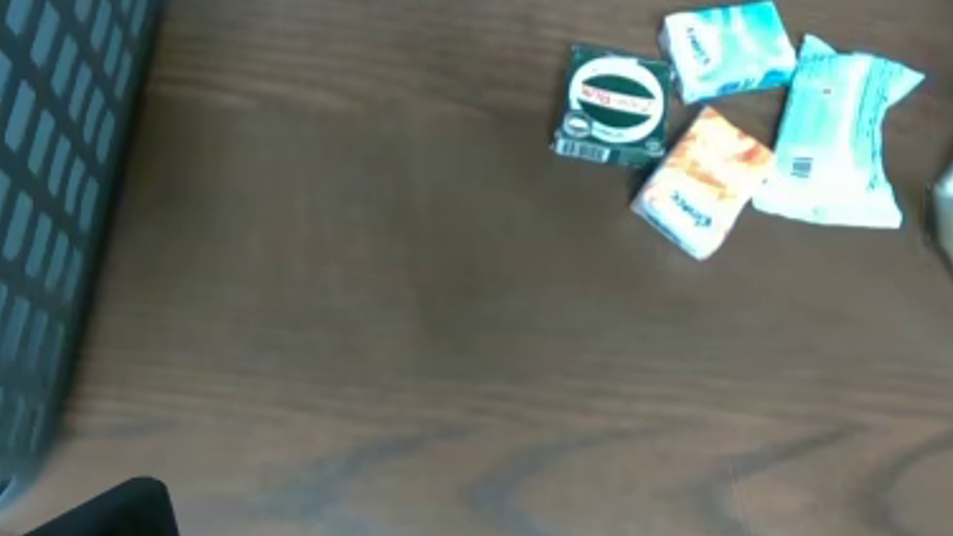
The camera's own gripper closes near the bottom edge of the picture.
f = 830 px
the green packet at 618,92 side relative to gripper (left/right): Right.
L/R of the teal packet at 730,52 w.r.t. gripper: Right.
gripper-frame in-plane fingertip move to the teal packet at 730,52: Right by 9.5cm, down by 4.7cm.
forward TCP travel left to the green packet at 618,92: 39.9cm.
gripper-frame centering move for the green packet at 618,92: Right by 2.7cm, down by 6.5cm.
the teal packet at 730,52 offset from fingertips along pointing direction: 42.2cm.
